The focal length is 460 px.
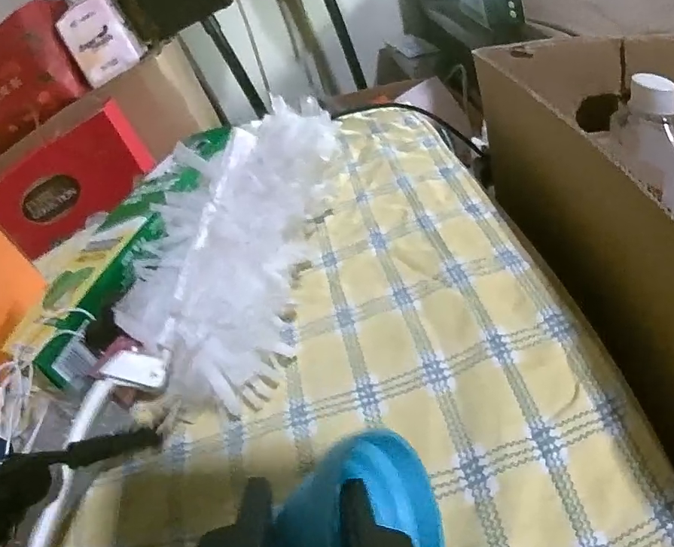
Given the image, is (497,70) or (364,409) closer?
(364,409)

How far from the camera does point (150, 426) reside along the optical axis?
0.637 feet

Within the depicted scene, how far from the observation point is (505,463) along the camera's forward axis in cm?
15.1

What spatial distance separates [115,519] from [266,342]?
4.44 inches

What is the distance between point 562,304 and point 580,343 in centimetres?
2.3

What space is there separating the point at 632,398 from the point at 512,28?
580mm

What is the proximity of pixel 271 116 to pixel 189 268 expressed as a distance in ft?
0.373

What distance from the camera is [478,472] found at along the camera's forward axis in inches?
5.98

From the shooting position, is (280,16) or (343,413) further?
(280,16)

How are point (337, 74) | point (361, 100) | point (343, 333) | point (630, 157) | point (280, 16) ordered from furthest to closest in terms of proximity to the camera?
point (337, 74) → point (280, 16) → point (361, 100) → point (630, 157) → point (343, 333)

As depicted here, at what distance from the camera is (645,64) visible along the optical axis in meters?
0.295

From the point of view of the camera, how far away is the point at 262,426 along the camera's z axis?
7.67 inches

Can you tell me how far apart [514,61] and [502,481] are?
0.933ft

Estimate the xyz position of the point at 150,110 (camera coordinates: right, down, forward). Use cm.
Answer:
(-30.3, -28.9, 70.5)

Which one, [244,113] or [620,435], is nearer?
[620,435]

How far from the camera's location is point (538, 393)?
0.550 ft

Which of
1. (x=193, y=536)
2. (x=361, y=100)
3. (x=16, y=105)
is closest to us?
(x=193, y=536)

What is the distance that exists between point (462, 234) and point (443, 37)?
2.403 ft

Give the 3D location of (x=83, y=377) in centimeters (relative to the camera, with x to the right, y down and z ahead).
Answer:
(-13.3, 5.0, 21.2)

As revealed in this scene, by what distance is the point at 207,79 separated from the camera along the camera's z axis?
3.291ft

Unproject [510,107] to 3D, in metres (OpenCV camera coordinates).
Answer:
(0.108, -0.108, 0.264)

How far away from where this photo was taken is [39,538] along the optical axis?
13.6cm

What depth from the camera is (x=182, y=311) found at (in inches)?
7.90
